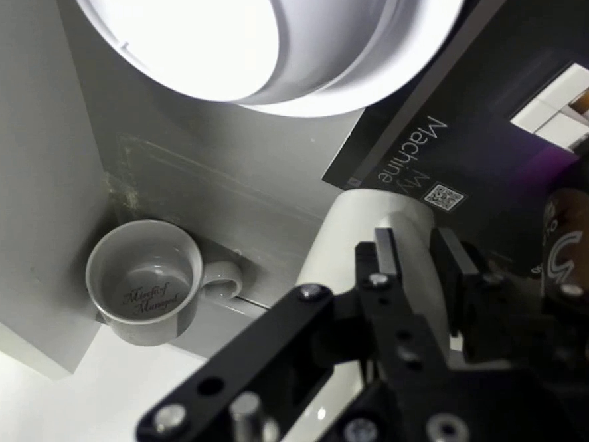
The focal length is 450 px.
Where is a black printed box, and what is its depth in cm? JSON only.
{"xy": [469, 96], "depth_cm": 18.6}
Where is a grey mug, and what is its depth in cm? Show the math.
Pixel: (144, 276)
Edges: (116, 228), (181, 332)
Apparent span = √((181 - 116)² + (332 - 228)²) = 123 px
Physical span ≈ 11.2 cm
Distance = focal length · physical span / apparent span = 450 · 11.2 / 123 = 41.0 cm
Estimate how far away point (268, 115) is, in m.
0.24
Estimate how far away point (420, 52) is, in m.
0.17
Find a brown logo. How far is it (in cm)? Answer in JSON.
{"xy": [576, 242], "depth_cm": 17.4}
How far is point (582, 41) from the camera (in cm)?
15.4
